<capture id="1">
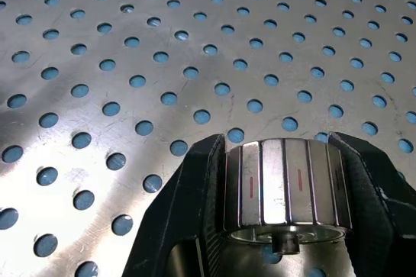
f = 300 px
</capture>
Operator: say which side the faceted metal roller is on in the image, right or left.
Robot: right
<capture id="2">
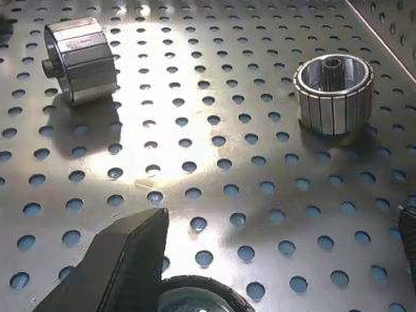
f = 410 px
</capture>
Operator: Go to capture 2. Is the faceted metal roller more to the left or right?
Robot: right
